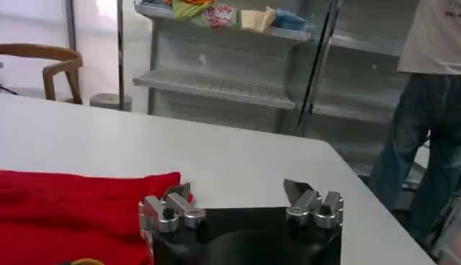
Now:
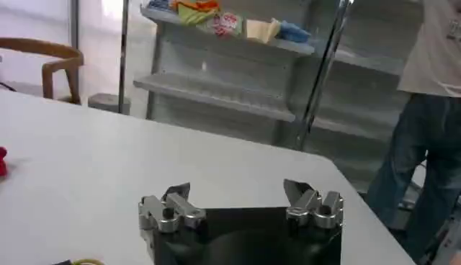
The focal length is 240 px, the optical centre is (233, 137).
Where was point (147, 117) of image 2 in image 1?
[148, 113]
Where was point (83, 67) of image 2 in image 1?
[82, 68]
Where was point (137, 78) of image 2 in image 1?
[136, 76]
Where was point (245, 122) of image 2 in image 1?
[246, 113]
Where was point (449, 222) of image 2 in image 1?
[454, 200]
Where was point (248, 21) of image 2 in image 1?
[242, 11]
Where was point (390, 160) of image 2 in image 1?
[392, 142]
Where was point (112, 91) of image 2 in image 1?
[112, 90]
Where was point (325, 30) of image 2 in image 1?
[320, 15]
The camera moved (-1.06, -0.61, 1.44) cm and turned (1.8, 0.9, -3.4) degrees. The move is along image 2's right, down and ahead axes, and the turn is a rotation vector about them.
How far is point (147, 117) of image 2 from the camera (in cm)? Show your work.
In image 1: (148, 113)
Lens distortion: small
With the camera's turn undone = (148, 113) rotated by (-1.8, -0.9, 3.4) degrees = (145, 115)
Shift in x = 145 − 147 = -2 px, too small to triangulate
Depth by eye ≈ 169.9 cm
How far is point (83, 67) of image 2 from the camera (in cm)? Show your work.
In image 1: (82, 68)
Lens distortion: small
With the camera's turn undone = (82, 68) rotated by (-1.8, -0.9, 3.4) degrees = (82, 67)
Shift in x = 82 − 83 = -1 px, too small to triangulate
Depth by eye ≈ 185.7 cm
